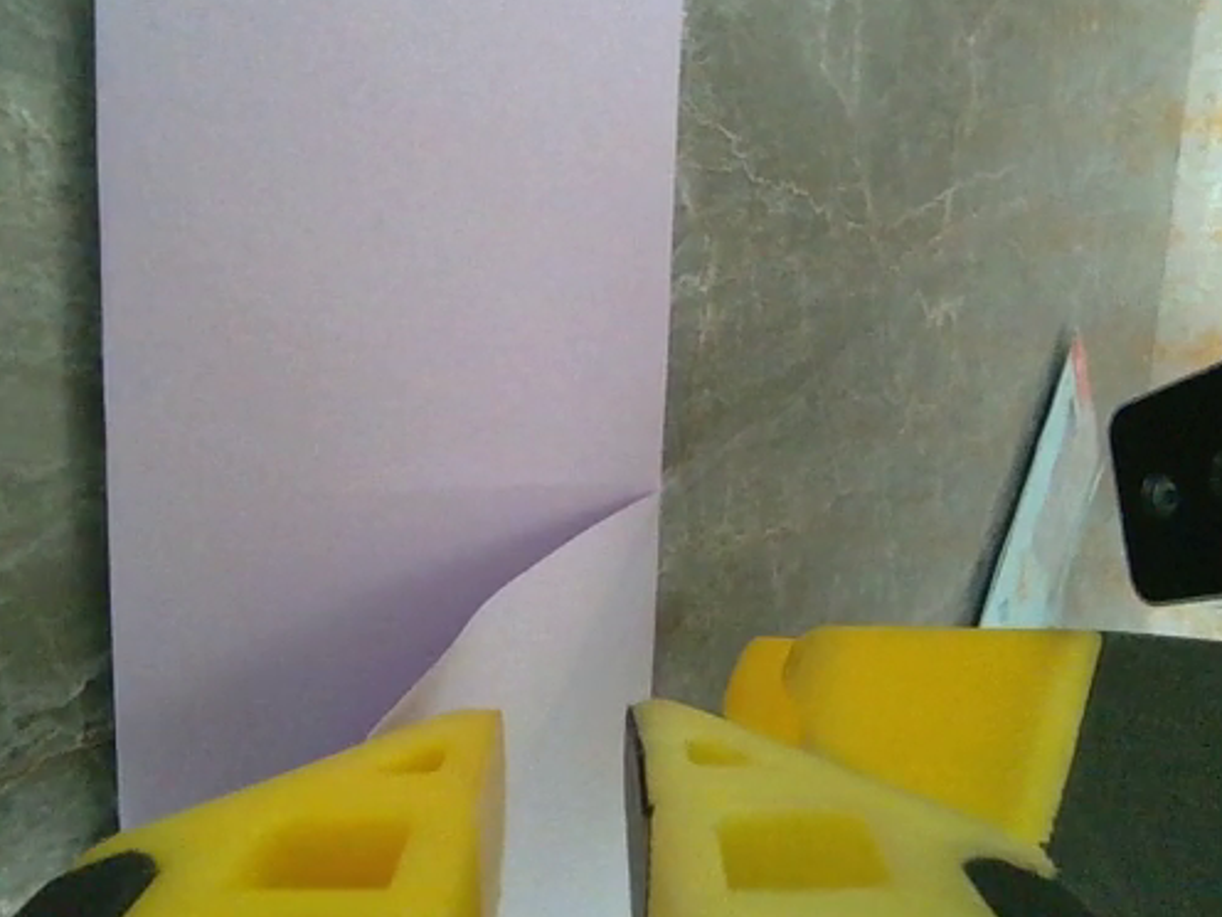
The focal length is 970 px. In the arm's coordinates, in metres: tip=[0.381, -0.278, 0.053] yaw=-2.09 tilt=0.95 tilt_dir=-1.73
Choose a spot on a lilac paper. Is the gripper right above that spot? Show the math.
Lilac paper: pixel (390, 23)
Going straight down, the gripper lands at: (322, 658)
Offset right in the image: about 0.013 m
Offset up in the image: about 0.076 m
Image right, in the arm's axes = (cos(yaw), sin(yaw)) = (cos(-2.09), sin(-2.09)) = (-0.496, -0.868)
Image up, in the arm's axes = (-sin(yaw), cos(yaw)) = (0.868, -0.496)
Move = offset right * image right + offset up * image up = 0.013 * (-0.496, -0.868) + 0.076 * (0.868, -0.496) = (0.060, -0.049) m
Goal = tip + move = (0.381, -0.278) + (0.060, -0.049) = (0.441, -0.327) m
Distance to move = sqrt(0.060^2 + (-0.049)^2) = 0.077 m
Lined up (within 0.02 m)? 0.077 >= 0.02, so no
